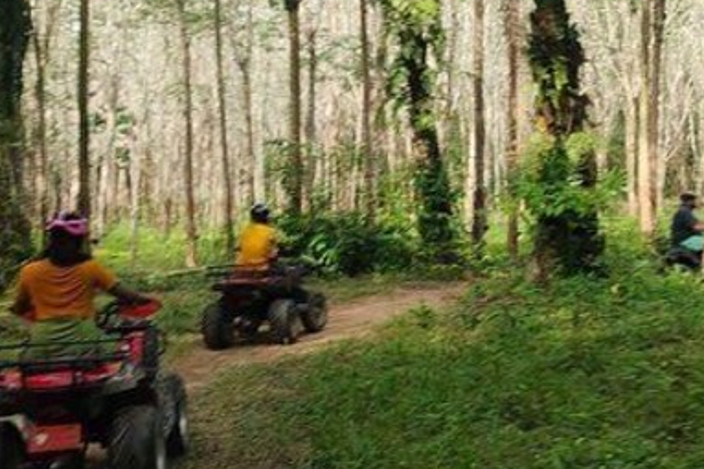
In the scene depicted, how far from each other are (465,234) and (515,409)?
11.6 m

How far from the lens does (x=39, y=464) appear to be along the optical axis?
20.0 feet

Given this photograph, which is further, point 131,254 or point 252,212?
point 131,254

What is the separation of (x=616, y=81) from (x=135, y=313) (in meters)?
38.7

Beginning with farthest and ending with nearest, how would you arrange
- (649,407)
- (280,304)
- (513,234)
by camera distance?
(513,234) → (280,304) → (649,407)

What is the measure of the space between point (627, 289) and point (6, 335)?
6.32 m

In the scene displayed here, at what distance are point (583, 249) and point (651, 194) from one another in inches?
350

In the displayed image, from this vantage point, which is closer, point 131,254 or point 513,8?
point 513,8

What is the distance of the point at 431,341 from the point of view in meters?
9.87

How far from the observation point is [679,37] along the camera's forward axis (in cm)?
4212

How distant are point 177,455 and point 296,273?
499 centimetres

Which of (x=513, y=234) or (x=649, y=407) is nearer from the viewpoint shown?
(x=649, y=407)

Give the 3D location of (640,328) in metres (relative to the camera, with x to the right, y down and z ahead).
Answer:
(2.43, 0.79, 8.79)

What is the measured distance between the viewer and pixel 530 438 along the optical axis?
619cm

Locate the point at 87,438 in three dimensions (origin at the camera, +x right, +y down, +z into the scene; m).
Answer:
(-1.45, 1.12, 6.21)

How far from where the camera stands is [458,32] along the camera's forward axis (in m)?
36.4

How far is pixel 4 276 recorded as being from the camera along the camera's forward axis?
1443 centimetres

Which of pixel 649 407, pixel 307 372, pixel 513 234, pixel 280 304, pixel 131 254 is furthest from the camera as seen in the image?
pixel 131 254

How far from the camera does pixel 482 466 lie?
5.72 m

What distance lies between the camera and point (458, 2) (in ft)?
115

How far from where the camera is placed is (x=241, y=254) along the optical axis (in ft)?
39.0

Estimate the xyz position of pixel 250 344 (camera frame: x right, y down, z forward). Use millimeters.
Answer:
(-1056, 1165, 11700)

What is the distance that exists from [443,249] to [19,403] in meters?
11.9
